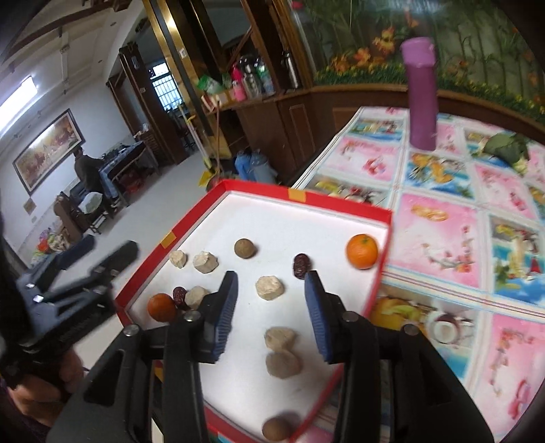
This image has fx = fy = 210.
Going straight from point [428, 217] to the red tray at [300, 196] covers 17 centimetres.
The nearer to the camera, of the red tray at [300, 196] and point [264, 64], is the red tray at [300, 196].
Point [121, 220] lies at roughly 250 centimetres from the camera.
Comparing how far point [238, 397] and point [207, 102] are from the camera, the farther is point [207, 102].
The distance from the camera to point [428, 217] exceeds that to point [127, 247] by 7 centimetres.
The distance from the camera to point [263, 97] is 132 centimetres.
A straight line from point [263, 97] to point [238, 397] would be 159 centimetres long.
